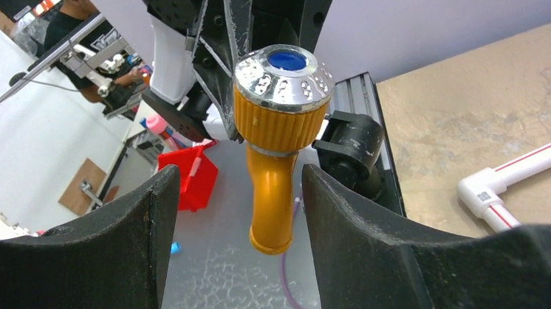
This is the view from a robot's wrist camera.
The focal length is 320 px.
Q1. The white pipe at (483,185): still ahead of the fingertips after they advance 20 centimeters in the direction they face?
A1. no

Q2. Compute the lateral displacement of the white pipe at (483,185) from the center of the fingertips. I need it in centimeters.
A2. Best guess: 28.9 centimeters right.

